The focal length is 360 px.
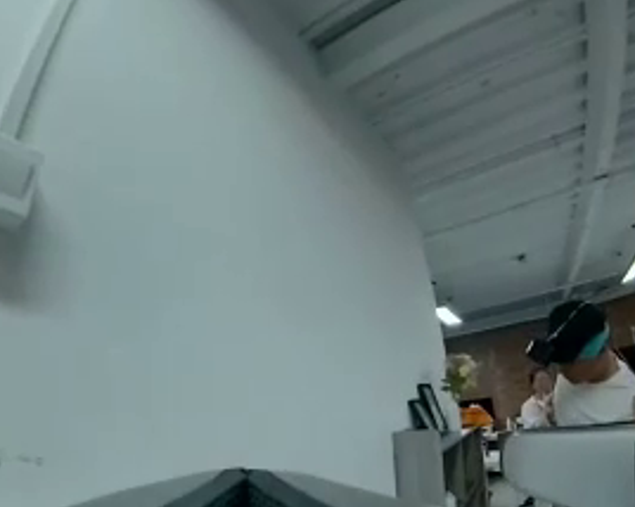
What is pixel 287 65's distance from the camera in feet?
3.816

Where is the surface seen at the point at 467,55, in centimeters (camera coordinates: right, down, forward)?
(75.9, -97.5, 167.5)

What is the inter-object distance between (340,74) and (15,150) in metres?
1.418

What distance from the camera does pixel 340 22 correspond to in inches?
56.72

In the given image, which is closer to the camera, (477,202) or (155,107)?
(155,107)

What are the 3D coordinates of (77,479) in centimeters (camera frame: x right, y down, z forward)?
(-23.0, 22.2, 25.8)

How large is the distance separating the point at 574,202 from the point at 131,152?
12.126ft

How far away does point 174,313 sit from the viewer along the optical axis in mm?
442

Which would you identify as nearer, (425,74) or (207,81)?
(207,81)

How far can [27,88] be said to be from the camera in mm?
336

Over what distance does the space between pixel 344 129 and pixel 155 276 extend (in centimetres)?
121.4

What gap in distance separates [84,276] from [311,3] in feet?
4.799

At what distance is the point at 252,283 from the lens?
2.011 feet

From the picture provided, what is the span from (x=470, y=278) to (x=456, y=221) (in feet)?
5.234

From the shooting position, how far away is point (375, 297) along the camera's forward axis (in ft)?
3.762

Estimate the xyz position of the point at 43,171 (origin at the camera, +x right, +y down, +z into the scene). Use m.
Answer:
(-0.306, -0.104, 0.336)

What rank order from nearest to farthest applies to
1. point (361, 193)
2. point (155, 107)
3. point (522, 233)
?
point (155, 107)
point (361, 193)
point (522, 233)

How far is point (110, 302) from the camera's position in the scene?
36.5cm

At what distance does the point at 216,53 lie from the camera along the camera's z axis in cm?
77.4

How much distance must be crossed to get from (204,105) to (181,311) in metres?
0.429

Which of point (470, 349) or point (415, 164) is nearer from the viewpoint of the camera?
point (415, 164)

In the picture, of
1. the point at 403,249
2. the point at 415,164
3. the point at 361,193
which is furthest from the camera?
the point at 415,164

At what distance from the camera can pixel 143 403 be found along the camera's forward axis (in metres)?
0.357
